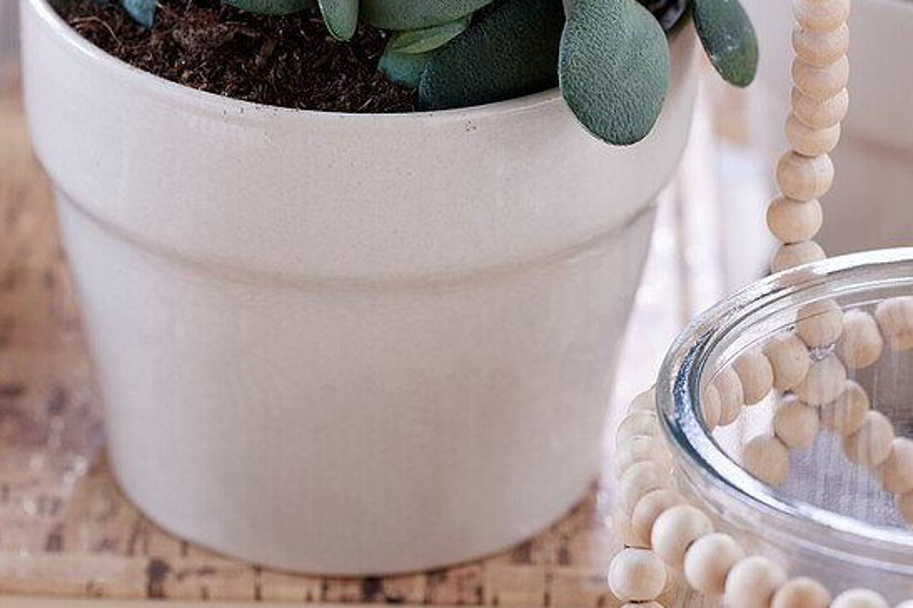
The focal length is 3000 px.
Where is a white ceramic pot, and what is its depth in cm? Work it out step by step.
Pixel: (346, 303)
Opposite edges: (59, 221), (610, 380)
Size in the image = √((610 − 59)² + (380 − 221)²) = 573 px
Actual size ≈ 8.6 cm
Depth = focal length × actual size ÷ size in the image = 3000 × 8.6 ÷ 573 = 45.0 cm
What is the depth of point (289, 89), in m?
0.44
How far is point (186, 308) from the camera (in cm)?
45.2
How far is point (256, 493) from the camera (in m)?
0.47
